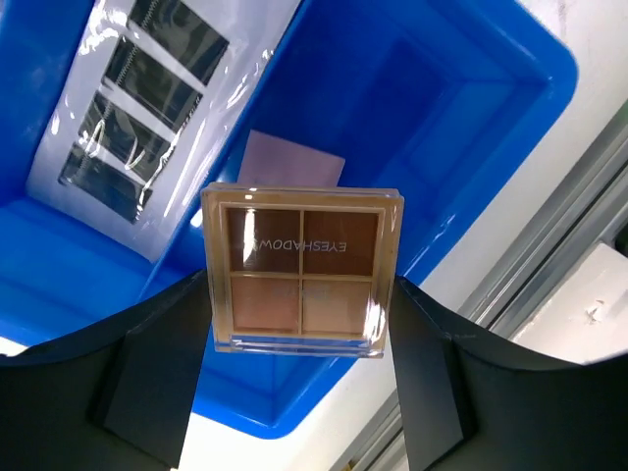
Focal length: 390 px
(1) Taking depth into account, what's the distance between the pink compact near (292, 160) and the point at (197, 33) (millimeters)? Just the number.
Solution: 73
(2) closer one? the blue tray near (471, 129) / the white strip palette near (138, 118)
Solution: blue tray
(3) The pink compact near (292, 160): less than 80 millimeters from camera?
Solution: nope
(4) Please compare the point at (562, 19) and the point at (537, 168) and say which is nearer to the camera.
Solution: point at (562, 19)
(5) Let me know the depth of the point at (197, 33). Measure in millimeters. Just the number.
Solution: 177
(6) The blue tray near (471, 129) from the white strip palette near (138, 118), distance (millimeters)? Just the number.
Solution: 156
